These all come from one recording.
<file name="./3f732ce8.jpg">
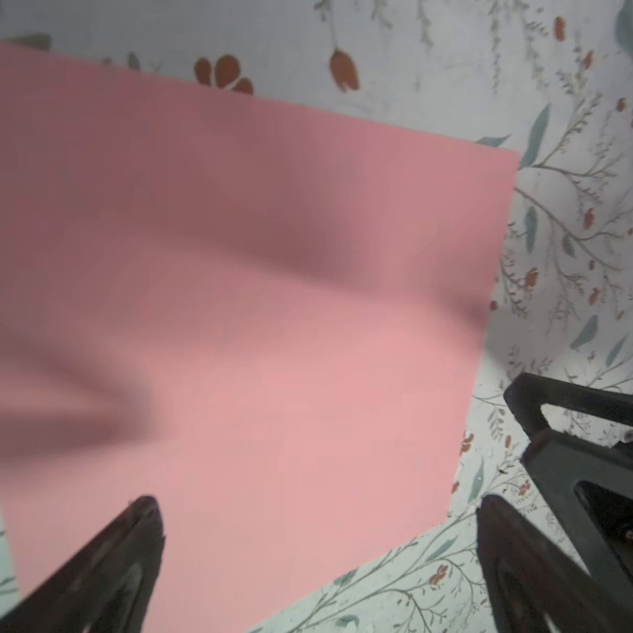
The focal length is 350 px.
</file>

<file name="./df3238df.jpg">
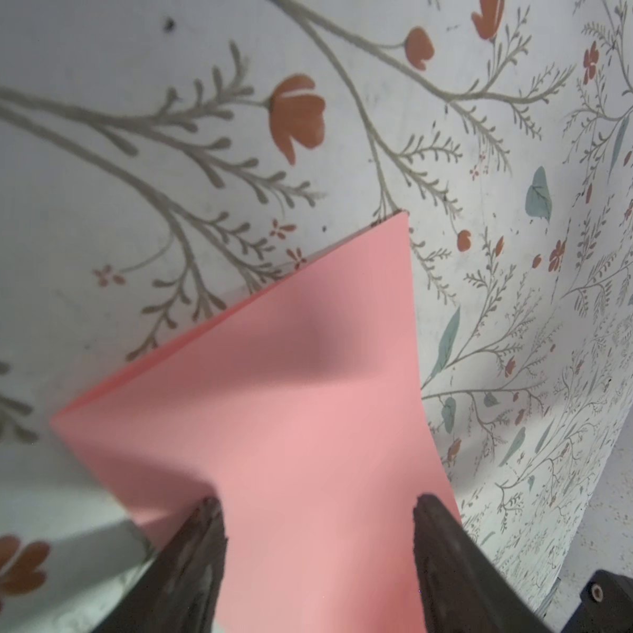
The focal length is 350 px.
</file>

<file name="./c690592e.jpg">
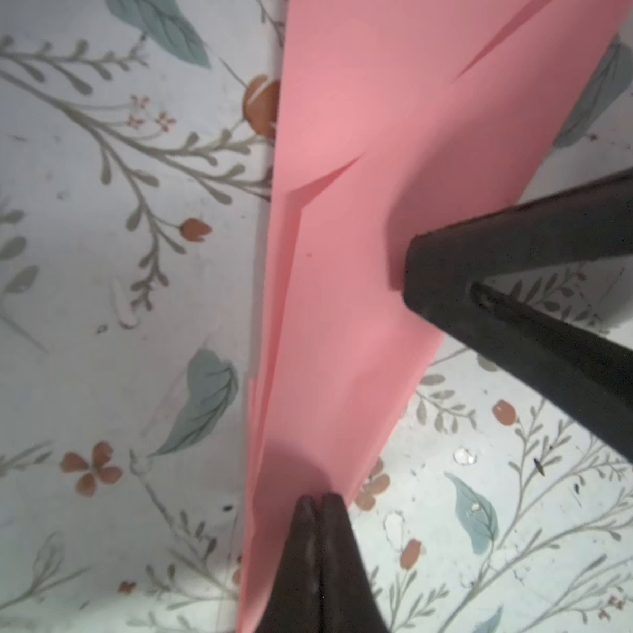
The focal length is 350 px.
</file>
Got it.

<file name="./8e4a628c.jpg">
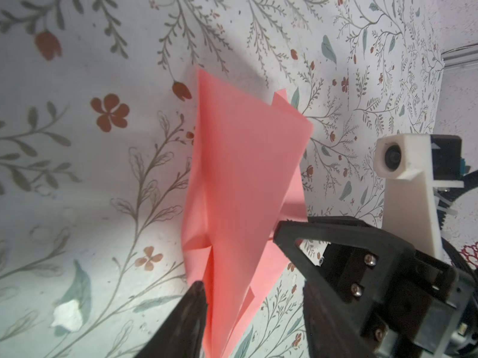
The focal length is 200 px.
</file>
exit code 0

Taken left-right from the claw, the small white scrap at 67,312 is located 9.3 centimetres to the left.
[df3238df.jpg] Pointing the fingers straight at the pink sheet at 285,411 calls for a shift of 1.0 centimetres to the left and 1.9 centimetres up.
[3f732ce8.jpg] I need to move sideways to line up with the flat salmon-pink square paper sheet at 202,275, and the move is 3.4 centimetres to the left.
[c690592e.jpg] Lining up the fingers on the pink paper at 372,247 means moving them 1.3 centimetres to the right and 6.2 centimetres up.
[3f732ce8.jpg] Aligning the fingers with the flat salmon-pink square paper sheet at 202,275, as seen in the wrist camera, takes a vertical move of 5.0 centimetres up.
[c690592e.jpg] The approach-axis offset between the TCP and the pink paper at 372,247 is 2.4 centimetres.
